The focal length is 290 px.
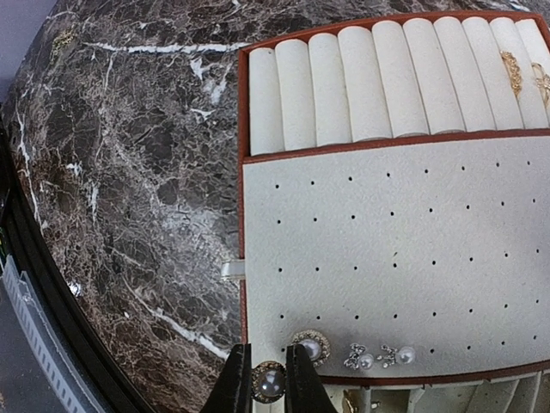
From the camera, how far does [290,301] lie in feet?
0.359

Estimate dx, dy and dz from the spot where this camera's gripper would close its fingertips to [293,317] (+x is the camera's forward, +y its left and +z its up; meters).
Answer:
(0.015, -0.010, 0.009)

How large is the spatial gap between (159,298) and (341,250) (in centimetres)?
11.5

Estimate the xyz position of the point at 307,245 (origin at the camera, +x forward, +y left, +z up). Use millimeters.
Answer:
(110, -15, -14)

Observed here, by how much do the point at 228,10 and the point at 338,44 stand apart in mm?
99

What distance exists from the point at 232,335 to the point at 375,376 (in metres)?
0.077

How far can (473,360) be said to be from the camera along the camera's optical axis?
80mm

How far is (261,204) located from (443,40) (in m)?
0.108

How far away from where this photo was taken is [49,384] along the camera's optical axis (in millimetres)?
211

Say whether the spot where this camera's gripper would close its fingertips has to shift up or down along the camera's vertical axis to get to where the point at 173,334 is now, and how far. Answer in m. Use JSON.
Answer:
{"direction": "down", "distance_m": 0.023}

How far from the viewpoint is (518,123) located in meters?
0.083

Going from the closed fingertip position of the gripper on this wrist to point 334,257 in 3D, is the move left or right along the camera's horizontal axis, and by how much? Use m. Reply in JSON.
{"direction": "right", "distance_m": 0.025}

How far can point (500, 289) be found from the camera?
0.080 m

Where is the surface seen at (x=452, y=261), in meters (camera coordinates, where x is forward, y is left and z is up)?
(0.089, -0.066, -0.019)

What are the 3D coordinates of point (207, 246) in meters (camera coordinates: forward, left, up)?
(0.154, 0.031, -0.021)

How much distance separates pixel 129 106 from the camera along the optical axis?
19.4 cm

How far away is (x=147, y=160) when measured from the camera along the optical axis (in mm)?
178

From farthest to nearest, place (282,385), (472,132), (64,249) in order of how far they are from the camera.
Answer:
(64,249) → (472,132) → (282,385)

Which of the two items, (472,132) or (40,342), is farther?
(40,342)

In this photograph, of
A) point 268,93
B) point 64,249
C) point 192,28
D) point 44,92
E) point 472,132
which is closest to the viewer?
point 472,132

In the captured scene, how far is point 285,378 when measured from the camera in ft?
0.237

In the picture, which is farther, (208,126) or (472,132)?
(208,126)

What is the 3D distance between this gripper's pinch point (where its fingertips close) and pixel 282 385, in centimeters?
2.7

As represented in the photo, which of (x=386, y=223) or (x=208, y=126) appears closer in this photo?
(x=386, y=223)

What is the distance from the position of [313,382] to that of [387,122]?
9.4 centimetres

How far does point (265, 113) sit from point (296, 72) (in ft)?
0.077

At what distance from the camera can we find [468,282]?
0.085m
